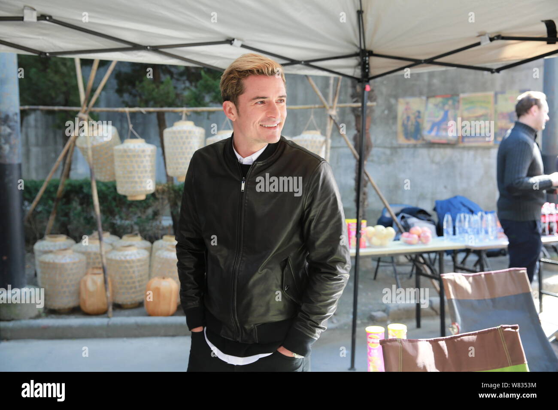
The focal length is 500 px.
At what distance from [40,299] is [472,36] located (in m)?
4.42

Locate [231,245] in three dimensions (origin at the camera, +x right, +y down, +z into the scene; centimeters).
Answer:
(-17, 14, 180)

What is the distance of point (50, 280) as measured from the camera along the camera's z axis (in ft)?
16.1

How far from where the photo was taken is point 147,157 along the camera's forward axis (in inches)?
190

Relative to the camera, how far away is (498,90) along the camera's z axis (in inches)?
372

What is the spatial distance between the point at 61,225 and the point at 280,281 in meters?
7.30

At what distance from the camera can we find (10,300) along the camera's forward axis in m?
4.71

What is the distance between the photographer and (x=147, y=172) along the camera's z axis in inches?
191

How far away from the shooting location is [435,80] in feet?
32.8

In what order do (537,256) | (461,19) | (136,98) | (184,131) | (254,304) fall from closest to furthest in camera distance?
(254,304)
(461,19)
(537,256)
(184,131)
(136,98)

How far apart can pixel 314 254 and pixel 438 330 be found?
3.62 meters

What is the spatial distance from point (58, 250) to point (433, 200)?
742 centimetres

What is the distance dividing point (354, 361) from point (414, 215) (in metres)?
3.57

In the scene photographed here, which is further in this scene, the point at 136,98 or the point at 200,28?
the point at 136,98

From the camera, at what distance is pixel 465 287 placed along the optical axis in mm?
2783

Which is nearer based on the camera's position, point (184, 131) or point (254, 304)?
point (254, 304)

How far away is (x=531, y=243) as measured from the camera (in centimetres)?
393

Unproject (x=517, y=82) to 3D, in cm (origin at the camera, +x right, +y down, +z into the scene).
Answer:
(445, -228, 929)

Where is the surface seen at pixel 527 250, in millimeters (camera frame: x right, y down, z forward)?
(1969, 362, 3941)

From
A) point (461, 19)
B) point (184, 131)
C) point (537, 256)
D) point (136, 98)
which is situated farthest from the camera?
point (136, 98)

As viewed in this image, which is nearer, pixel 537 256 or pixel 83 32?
pixel 83 32

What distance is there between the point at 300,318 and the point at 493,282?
157cm

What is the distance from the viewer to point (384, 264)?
311 inches
